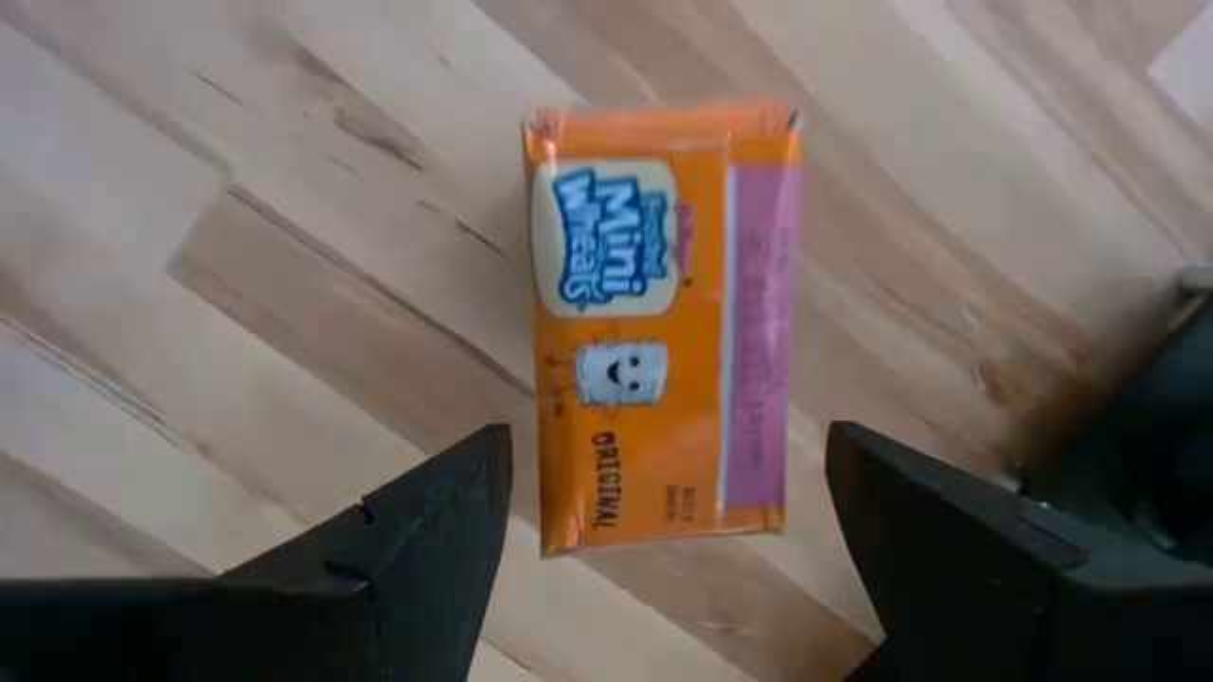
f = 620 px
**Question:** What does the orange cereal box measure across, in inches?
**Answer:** 1.6

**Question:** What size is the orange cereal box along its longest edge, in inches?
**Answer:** 2.7

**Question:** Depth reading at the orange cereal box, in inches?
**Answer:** 3.7

